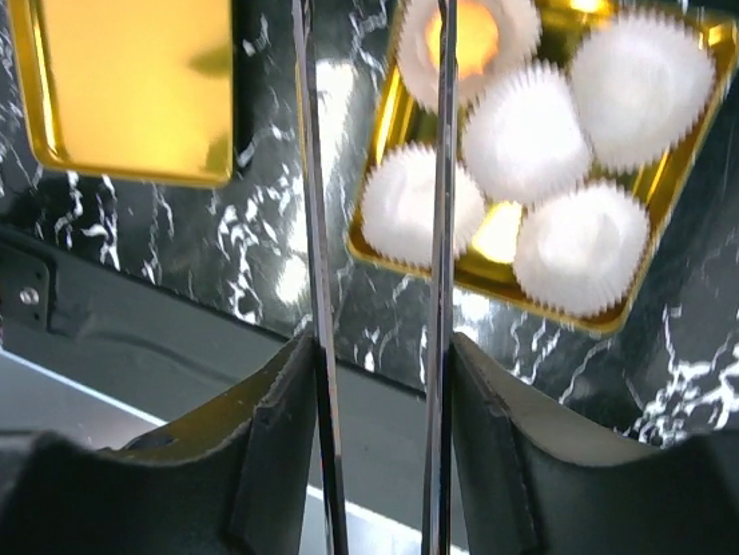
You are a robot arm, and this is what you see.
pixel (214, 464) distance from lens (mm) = 62
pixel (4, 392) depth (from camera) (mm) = 520
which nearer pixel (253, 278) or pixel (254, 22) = pixel (254, 22)
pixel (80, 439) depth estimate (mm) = 510
